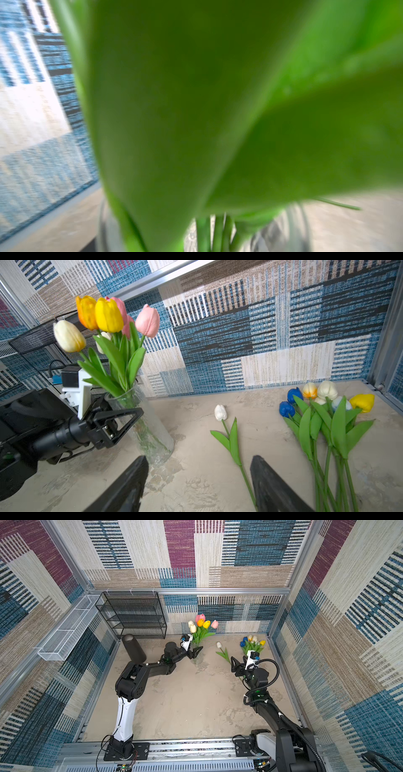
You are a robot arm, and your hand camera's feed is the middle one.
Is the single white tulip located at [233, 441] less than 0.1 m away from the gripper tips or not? nope
